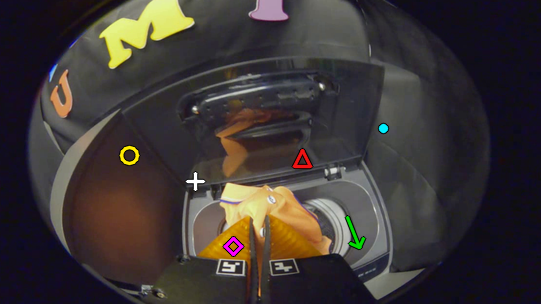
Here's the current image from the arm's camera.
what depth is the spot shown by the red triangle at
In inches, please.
11.0
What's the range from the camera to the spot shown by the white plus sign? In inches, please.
11.3
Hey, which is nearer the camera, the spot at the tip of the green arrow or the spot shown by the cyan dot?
spot at the tip of the green arrow
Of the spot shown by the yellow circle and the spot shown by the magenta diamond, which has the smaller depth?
spot shown by the magenta diamond
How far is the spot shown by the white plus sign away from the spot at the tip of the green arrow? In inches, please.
13.5
